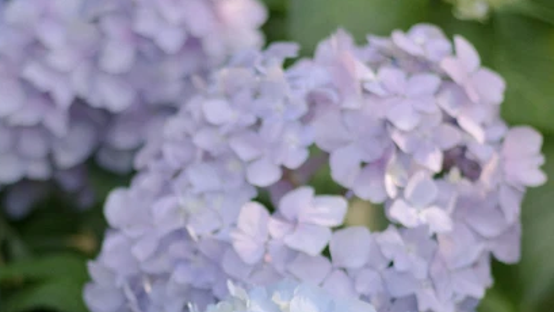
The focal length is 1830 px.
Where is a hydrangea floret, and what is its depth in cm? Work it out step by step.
Pixel: (346, 152)
Opposite edges: (106, 242), (537, 140)
Size in pixels = sqrt((537 - 106)**2 + (242 - 140)**2) = 443 px
True size ~ 17.3 cm
Distance from the camera = focal length * true size / size in pixels = 1830 * 17.3 / 443 = 71.5 cm
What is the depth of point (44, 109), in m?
0.83
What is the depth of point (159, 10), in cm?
82.7
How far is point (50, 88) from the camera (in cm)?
82.2
